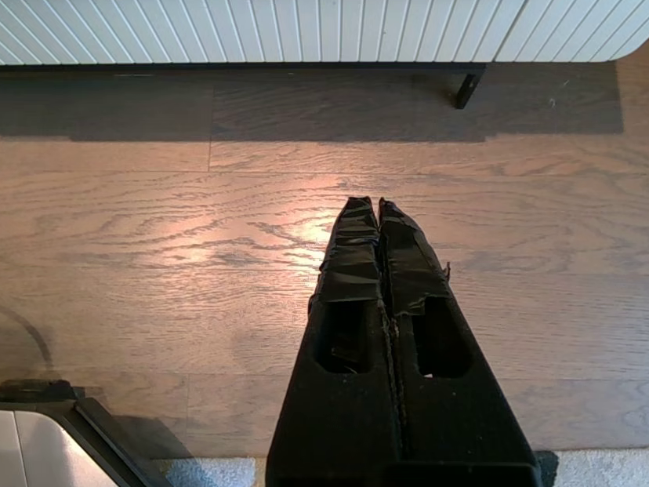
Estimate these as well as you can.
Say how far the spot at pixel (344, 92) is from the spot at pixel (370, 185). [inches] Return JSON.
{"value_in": 5.4}

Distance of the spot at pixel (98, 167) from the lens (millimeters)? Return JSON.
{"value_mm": 676}

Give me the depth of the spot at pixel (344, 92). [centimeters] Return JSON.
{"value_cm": 68.9}

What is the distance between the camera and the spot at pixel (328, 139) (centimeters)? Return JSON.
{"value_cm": 67.6}

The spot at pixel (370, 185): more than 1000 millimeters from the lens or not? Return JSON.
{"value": false}

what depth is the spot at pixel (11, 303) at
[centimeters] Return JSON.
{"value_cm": 64.0}

